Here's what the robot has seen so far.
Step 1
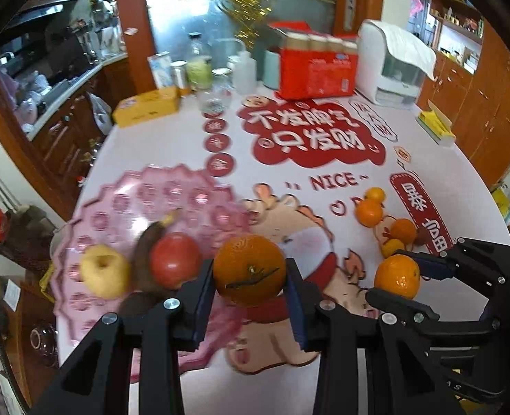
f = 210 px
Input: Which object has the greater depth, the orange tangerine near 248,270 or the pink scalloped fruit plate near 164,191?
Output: The pink scalloped fruit plate is more distant.
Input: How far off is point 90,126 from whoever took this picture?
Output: Estimated at 47.3 inches.
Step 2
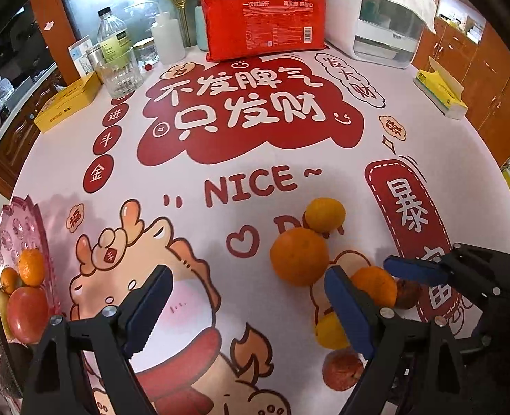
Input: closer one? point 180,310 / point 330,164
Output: Point 180,310 is closer.
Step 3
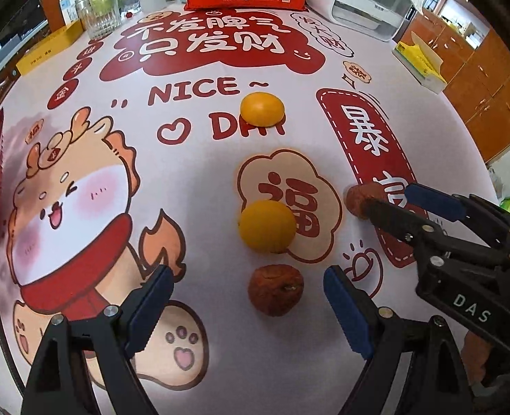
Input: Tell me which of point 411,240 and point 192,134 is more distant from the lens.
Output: The more distant is point 192,134.
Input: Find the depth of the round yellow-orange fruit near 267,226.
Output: That's 4.6 inches.
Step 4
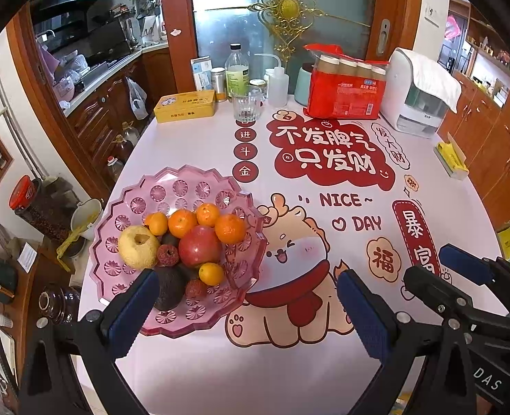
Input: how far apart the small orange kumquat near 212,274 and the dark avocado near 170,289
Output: Straight line: 2.4 inches.
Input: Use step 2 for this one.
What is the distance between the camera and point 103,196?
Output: Its depth is about 8.2 inches.
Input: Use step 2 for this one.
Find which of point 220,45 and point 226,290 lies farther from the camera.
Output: Point 220,45 lies farther out.
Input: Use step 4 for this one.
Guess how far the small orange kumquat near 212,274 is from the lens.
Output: Around 10.5 inches.
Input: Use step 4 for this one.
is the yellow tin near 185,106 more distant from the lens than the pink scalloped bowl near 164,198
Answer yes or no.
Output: Yes.
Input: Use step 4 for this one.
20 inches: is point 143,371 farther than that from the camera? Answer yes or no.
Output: No.
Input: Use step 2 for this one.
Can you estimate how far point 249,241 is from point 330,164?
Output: My estimate is 5.0 inches.
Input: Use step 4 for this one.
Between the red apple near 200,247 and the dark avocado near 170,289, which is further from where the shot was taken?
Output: The red apple.
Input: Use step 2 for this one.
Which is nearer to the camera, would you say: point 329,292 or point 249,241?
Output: Closer: point 329,292
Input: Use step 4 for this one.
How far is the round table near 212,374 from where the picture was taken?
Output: I'd say 8.9 inches.
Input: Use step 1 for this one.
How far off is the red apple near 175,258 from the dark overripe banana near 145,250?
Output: ~2.8 inches
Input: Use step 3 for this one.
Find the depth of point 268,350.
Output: 4.6 inches from the camera.
